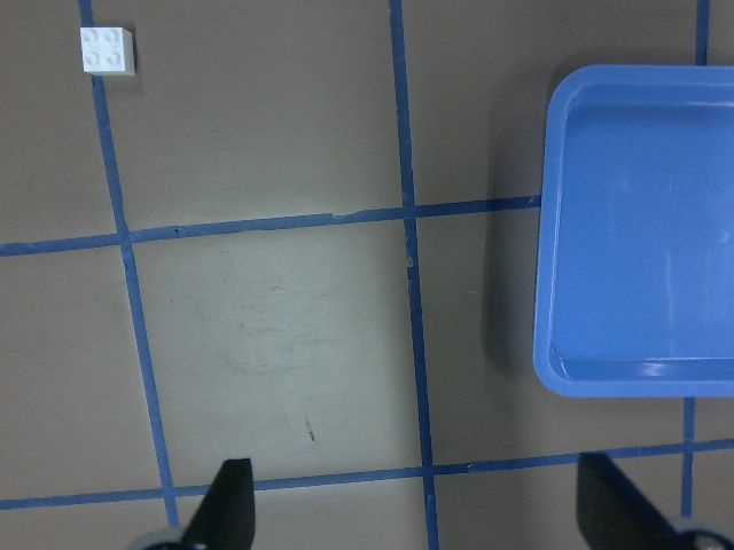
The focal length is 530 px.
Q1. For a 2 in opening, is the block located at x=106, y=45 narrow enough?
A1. Yes

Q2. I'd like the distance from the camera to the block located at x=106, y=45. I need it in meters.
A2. About 0.401 m

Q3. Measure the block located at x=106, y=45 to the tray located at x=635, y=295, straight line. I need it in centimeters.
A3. About 47.3 cm

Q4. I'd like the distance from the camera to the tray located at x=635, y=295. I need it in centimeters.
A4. About 45.8 cm

